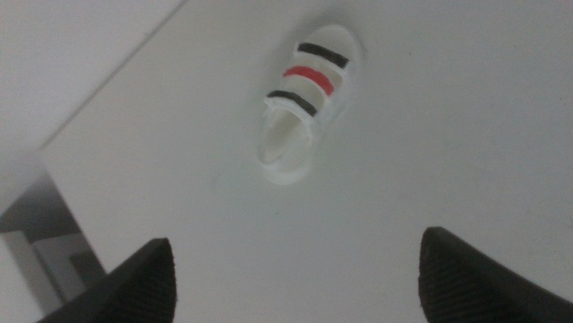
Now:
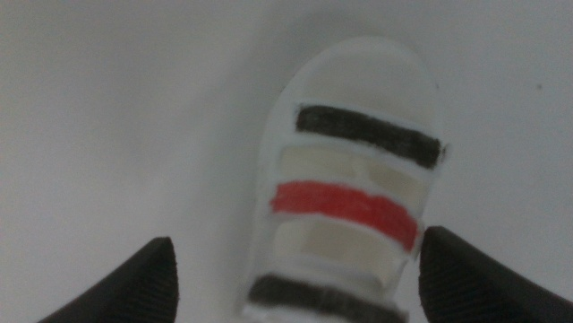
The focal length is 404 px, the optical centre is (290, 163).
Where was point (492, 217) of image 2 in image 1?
[389, 114]
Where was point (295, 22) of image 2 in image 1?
[319, 25]
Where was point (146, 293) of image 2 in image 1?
on the gripper
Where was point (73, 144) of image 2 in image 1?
[225, 68]
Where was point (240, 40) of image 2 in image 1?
[297, 31]
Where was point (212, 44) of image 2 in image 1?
[286, 32]
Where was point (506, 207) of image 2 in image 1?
[395, 110]
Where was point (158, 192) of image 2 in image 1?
[253, 91]
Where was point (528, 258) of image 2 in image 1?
[403, 134]
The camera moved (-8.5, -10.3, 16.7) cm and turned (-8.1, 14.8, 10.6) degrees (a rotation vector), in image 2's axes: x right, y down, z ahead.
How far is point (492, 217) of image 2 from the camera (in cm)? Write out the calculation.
Match in image 1: (389, 114)
Lens distortion: small
Corrected for the turn = (389, 114) rotated by (8.1, -14.8, -10.6) degrees = (268, 49)
Disparity in x = 268 - 492 = -224 px
Pixels from centre = 268 - 290 = -22 px
Depth = (focal length * move right - pixels from centre * move ahead) / disparity = (404 * (-8.5) - (-22) * 16.7) / (-224) = (-3434 - (-367.4)) / (-224) = -3066.6 / (-224) = 13.7 cm
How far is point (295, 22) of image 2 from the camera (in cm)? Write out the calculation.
Match in image 1: (319, 25)
Lens distortion: small
Corrected for the turn = (319, 25) rotated by (8.1, -14.8, -10.6) degrees = (178, -40)
Disparity in x = 178 - 295 = -117 px
Pixels from centre = 178 - 290 = -112 px
Depth = (focal length * move right - pixels from centre * move ahead) / disparity = (404 * (-8.5) - (-112) * 16.7) / (-117) = (-3434 - (-1870.4)) / (-117) = -1563.6 / (-117) = 13.4 cm
